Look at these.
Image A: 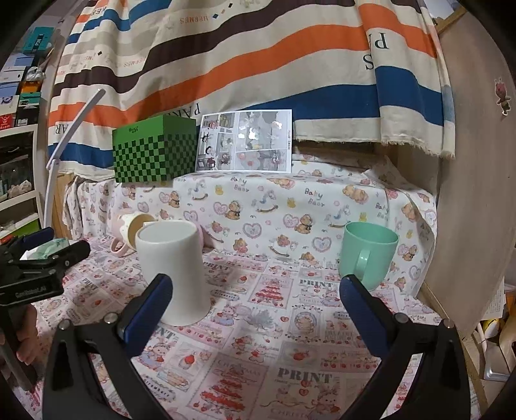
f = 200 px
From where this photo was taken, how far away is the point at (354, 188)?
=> Looks like 0.303 meters.
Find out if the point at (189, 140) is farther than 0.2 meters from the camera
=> Yes.
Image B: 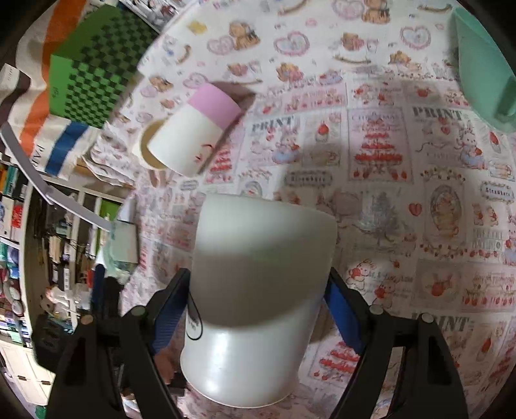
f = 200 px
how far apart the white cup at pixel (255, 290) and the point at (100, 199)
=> Somewhere around 1.538 meters.
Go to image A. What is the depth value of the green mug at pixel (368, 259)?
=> The camera is 0.216 meters from the green mug at pixel (368, 259).
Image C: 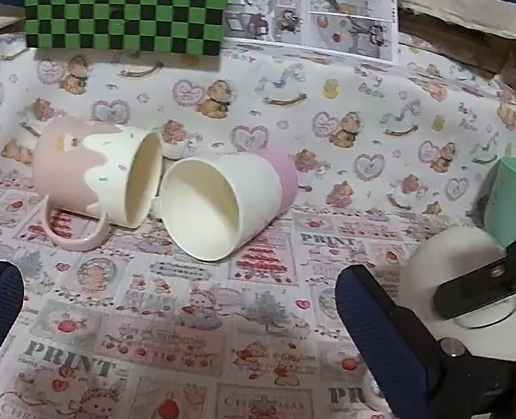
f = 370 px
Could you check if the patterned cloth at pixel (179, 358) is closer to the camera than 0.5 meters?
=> Yes.
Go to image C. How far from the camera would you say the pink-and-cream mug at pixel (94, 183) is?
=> Its depth is about 0.254 meters.
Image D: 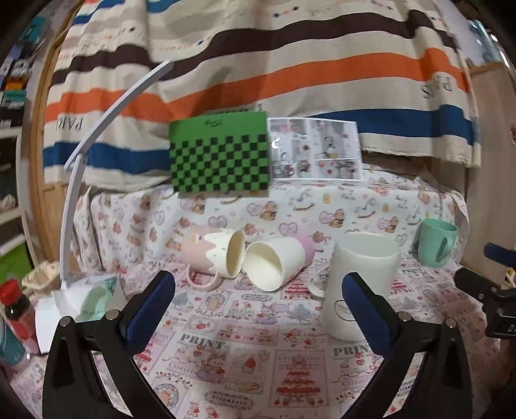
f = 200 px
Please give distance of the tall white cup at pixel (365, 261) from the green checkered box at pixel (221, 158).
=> ~0.263 meters
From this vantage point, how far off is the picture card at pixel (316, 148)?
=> It's about 0.427 meters away.
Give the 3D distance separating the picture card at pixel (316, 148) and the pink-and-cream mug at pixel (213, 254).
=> Roughly 0.325 meters in a straight line.
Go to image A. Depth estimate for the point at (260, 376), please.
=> About 0.143 meters.
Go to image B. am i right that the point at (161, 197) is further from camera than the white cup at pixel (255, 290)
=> Yes.
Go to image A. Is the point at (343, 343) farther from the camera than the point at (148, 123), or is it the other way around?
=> That would be the point at (148, 123).
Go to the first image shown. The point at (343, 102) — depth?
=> Roughly 0.289 meters.
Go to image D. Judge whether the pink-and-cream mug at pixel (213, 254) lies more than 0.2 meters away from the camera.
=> Yes.
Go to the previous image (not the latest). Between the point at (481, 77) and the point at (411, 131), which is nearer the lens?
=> The closer one is the point at (411, 131).
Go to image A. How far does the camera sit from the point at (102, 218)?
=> Roughly 0.476 meters from the viewpoint.
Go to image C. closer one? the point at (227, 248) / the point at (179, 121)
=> Pretty sure it's the point at (227, 248).
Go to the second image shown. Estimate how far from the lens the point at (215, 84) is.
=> The depth is 0.209 meters.
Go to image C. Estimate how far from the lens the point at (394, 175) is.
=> Estimated at 0.387 meters.
